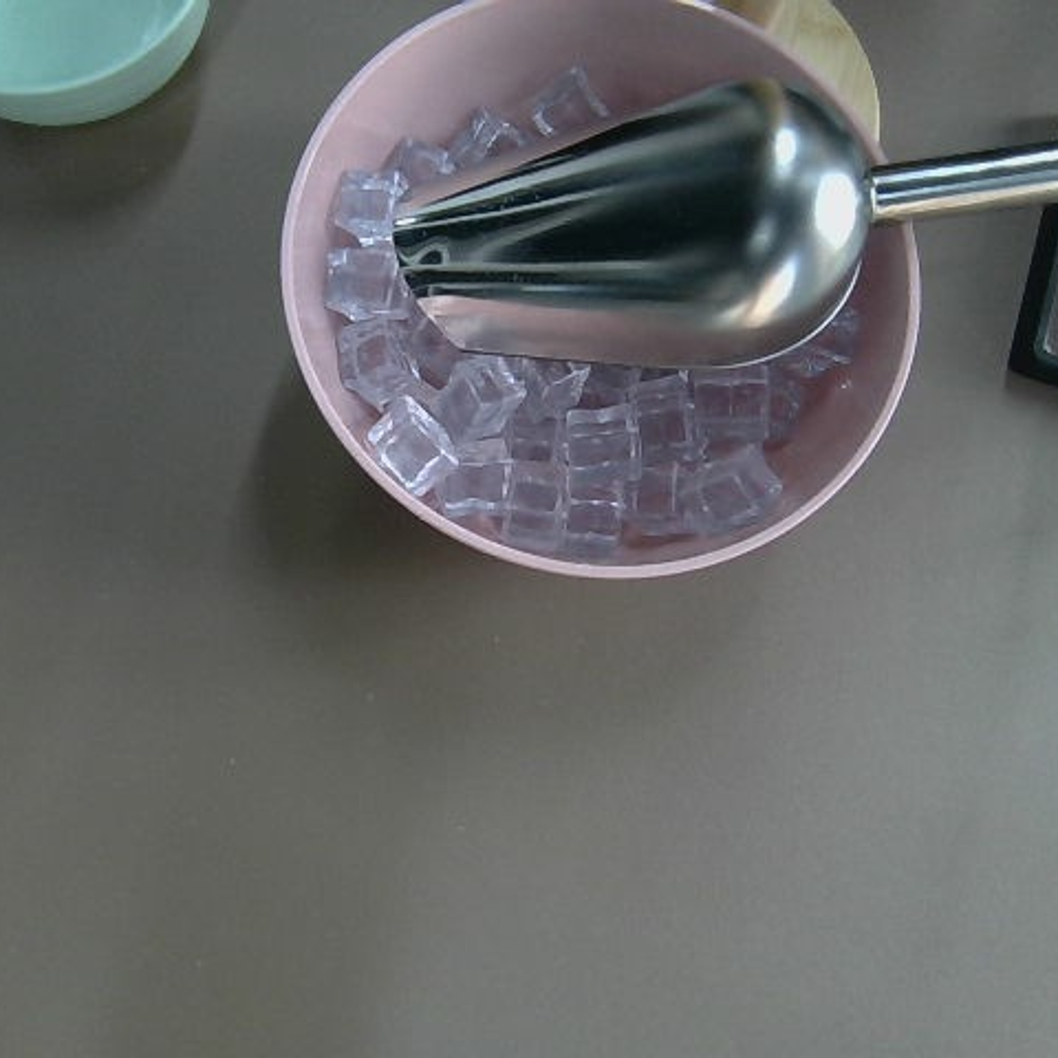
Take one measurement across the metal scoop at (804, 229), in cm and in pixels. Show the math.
Physical size ≈ 7.4 cm
Edge pixels: (755, 82), (833, 314)
Size in the image = sqrt((833 - 755)^2 + (314 - 82)^2) = 245 px
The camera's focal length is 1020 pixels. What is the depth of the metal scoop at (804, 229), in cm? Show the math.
Depth = focal length * physical size / size in the image = 1020 * 7.4 / 245 = 30.8 cm
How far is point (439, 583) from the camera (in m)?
0.386
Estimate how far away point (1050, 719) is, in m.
0.389
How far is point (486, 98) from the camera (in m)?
0.362
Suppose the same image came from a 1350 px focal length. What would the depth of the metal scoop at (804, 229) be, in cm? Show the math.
Depth = focal length * physical size / size in the image = 1350 * 7.4 / 245 = 40.8 cm
